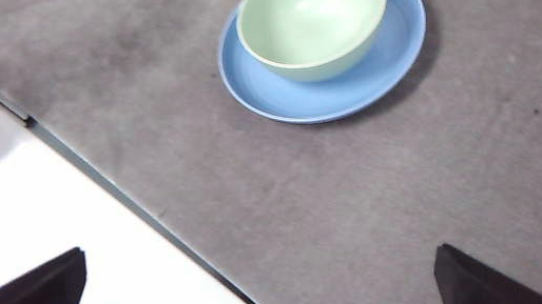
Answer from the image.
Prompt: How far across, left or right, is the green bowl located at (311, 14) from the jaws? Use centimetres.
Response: 5.2 cm right

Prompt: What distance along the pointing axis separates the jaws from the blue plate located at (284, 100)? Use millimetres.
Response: 336 mm

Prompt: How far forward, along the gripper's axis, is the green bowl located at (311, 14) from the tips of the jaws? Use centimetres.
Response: 39.3 cm

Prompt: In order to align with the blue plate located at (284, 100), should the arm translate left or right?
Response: Right

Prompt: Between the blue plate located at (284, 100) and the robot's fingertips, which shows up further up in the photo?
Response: The blue plate located at (284, 100)

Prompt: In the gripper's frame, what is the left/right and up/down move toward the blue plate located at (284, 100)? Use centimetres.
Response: 2.3 cm right, 5.1 cm down

